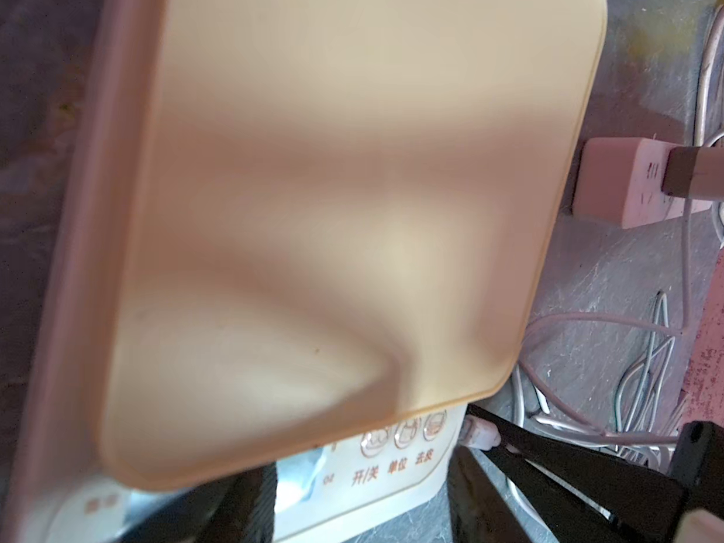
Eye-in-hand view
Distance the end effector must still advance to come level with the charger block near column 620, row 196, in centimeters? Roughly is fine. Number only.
13
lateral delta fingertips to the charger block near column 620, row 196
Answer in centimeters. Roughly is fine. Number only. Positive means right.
13
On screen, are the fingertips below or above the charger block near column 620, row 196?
below
